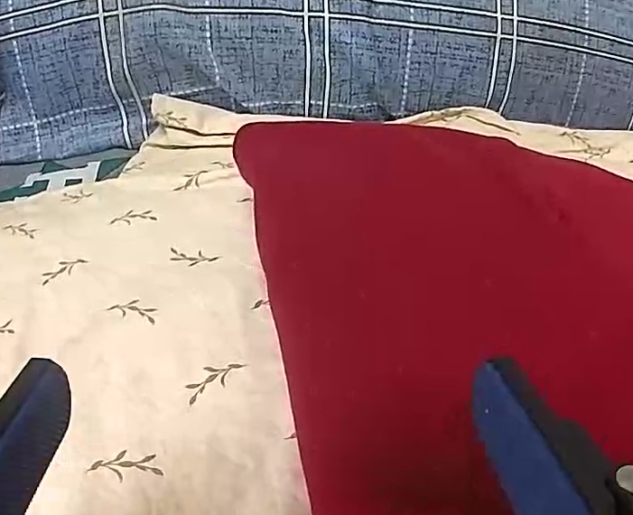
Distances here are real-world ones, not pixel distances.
Tell me how far it is between point x=156, y=84 and point x=505, y=15.

26.9 cm

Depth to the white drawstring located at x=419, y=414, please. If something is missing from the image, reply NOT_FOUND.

NOT_FOUND

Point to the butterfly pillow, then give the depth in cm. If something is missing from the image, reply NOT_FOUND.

NOT_FOUND

What distance separates the folded red garment located at x=488, y=305 from the camera? If something is missing from the image, reply NOT_FOUND.

17.6 cm

Using depth, how far is point x=613, y=242 from point x=404, y=413?

11.9 cm

Where in the image can you see the cream leaf-print pillow? If something is missing from the image, reply NOT_FOUND.

x=116, y=342

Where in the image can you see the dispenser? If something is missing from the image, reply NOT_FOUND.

NOT_FOUND

